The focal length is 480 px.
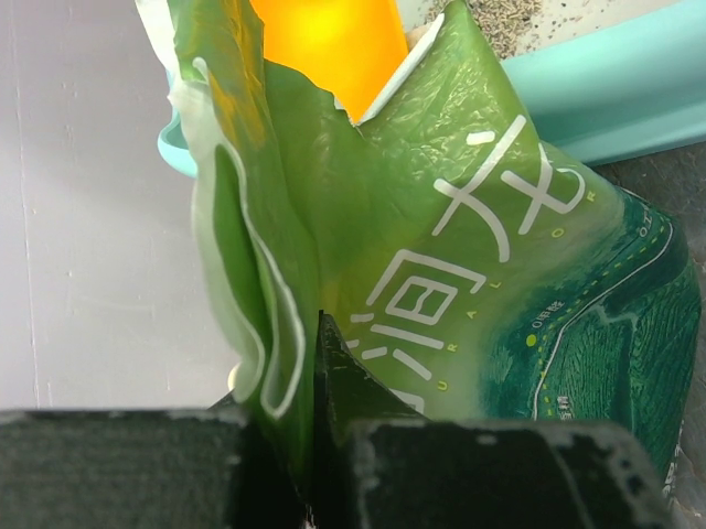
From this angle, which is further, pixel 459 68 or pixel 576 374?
pixel 576 374

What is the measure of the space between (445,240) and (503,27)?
25.5 centimetres

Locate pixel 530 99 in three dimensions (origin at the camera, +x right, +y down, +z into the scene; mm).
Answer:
(72, -68, 200)

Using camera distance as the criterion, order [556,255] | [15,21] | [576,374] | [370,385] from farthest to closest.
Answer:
[15,21] > [576,374] > [556,255] > [370,385]

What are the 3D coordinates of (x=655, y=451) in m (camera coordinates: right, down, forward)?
(0.129, 0.080, 0.211)

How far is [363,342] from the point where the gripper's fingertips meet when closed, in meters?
0.016

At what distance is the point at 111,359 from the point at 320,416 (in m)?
0.512

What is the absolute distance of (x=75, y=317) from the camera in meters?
0.494

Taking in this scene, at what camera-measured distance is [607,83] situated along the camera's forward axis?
18.6 centimetres

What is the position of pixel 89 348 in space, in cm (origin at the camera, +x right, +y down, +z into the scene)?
(-28.6, 9.2, 49.6)

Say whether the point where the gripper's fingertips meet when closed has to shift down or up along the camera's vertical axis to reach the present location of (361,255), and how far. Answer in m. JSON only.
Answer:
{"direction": "up", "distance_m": 0.022}

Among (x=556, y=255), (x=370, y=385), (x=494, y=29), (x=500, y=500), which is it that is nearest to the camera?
(x=500, y=500)

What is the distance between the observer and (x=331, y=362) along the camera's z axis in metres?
0.103

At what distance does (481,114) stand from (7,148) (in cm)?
54.6

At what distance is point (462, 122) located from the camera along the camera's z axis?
5.44 inches

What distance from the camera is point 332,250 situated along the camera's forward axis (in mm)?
139

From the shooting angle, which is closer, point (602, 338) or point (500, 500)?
point (500, 500)

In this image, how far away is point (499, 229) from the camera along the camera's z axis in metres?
0.148

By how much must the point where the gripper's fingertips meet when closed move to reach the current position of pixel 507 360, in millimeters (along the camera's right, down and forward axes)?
(69, 16, 30)

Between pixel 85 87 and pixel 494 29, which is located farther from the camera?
pixel 85 87

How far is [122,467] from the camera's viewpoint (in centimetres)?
3.0

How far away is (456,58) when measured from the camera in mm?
137

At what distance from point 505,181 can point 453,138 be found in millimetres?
19

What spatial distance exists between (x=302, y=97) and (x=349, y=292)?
0.057m

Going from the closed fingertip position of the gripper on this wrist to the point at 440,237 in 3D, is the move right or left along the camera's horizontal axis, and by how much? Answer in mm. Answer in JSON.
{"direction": "right", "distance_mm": 38}

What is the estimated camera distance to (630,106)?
0.192 metres

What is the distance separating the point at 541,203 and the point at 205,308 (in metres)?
0.520
